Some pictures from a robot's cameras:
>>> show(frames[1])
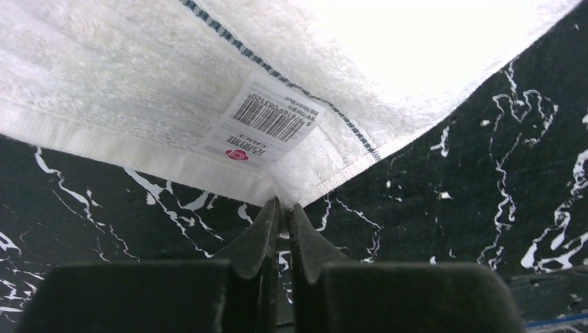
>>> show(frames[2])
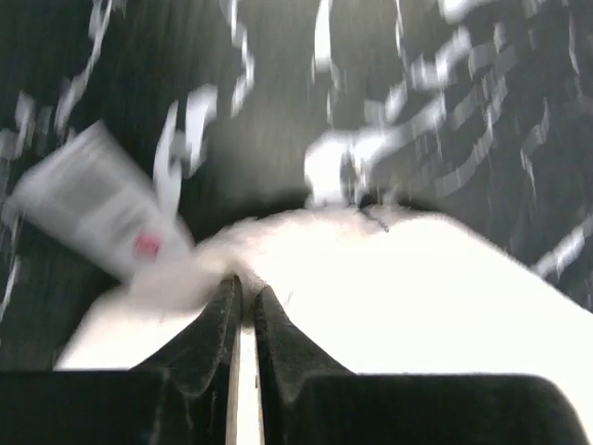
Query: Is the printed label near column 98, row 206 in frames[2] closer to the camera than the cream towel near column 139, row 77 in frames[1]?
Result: No
